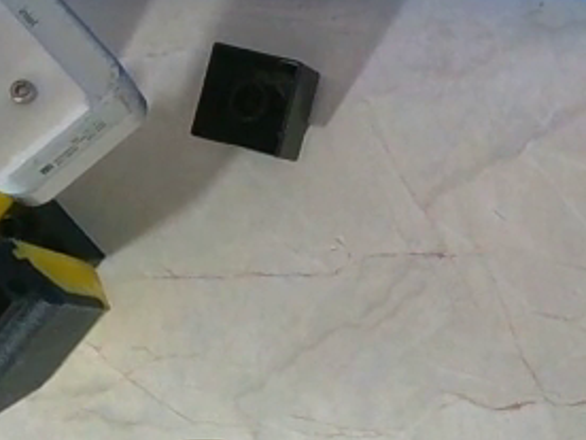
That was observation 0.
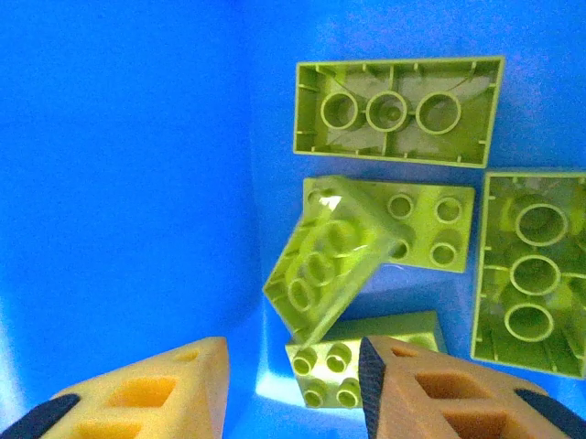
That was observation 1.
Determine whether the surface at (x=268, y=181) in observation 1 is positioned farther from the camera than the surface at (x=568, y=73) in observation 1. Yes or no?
Yes
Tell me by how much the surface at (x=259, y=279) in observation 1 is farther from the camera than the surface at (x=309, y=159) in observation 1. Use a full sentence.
Subtracting the depth of the surface at (x=309, y=159) in observation 1 from that of the surface at (x=259, y=279) in observation 1 gives 0.027 metres.
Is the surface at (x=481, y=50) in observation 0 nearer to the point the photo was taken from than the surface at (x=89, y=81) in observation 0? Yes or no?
No
